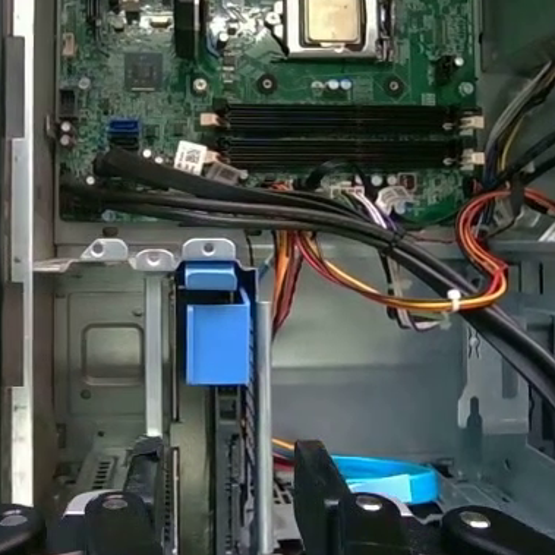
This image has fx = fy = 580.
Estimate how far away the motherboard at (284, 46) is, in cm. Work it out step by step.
True size ≈ 24.4 cm
Edge pixels: (60, 46), (475, 46)
Size in pixels = 475 - 60 = 415 px
Distance = focal length × true size / size in pixels = 580 × 24.4 / 415 = 34.1 cm
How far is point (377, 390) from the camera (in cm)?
35.2
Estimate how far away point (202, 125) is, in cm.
31.9
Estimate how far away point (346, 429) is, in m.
0.35
